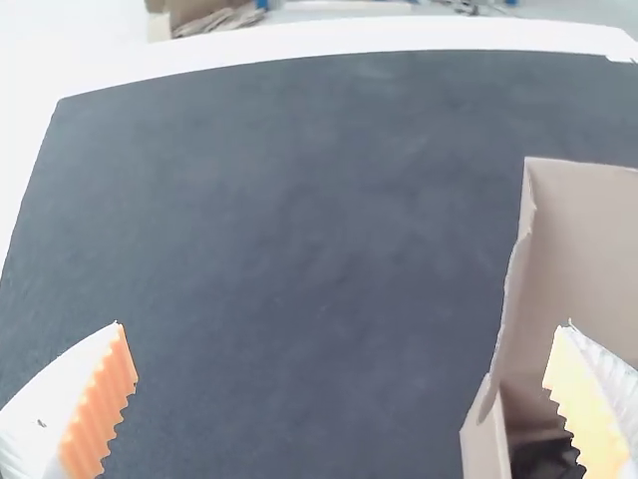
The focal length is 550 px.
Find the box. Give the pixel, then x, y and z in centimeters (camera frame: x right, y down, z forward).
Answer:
(557, 250), at (11.6, 0.1, 28.0)

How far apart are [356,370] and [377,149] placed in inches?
11.24

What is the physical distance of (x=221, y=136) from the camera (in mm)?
620

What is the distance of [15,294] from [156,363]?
0.182m

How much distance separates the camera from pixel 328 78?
2.369 ft

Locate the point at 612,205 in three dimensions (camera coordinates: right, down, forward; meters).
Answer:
(0.150, -0.025, 0.273)

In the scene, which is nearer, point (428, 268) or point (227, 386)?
point (227, 386)

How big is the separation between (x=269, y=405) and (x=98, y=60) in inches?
27.70

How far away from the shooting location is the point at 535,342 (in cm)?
29.6

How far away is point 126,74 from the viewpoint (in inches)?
29.60

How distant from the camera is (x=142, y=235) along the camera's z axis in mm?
505

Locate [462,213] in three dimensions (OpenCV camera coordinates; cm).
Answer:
(11.7, -3.6, 53.5)

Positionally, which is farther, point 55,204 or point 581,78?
point 581,78

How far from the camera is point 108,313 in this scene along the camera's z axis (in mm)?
436

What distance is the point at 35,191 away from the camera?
552 mm

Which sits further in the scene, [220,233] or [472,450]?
[220,233]

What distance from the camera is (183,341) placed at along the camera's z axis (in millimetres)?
421

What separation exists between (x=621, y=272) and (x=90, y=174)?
549 mm
